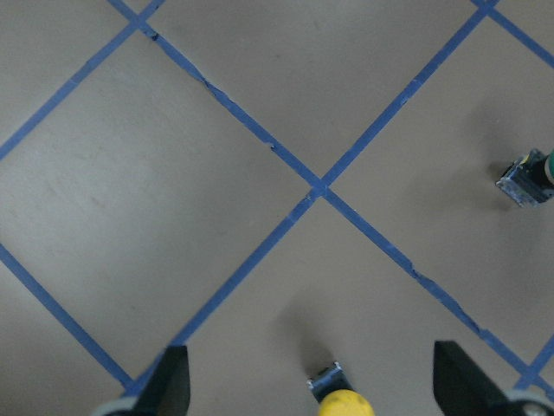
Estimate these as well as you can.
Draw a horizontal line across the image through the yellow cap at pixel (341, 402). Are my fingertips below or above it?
above
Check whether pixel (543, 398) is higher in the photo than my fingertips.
no
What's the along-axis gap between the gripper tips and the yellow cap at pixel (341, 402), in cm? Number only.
14.2
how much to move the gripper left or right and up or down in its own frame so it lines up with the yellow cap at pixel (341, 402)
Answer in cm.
3.6 to the right, 10.6 down
